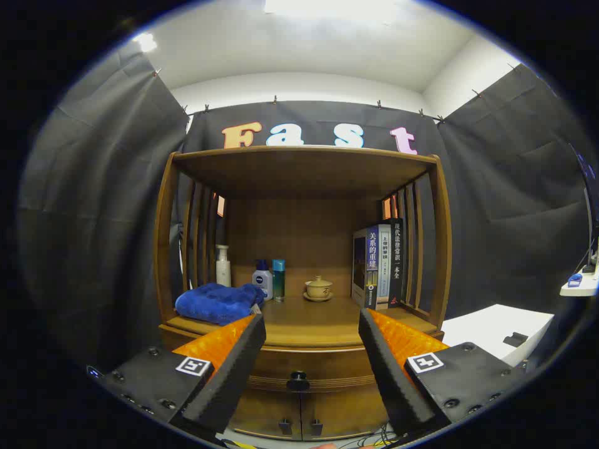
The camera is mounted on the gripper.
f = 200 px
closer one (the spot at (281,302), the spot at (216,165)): spot at (216,165)
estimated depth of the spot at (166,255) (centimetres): 34.7
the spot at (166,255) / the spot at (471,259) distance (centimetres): 145.4
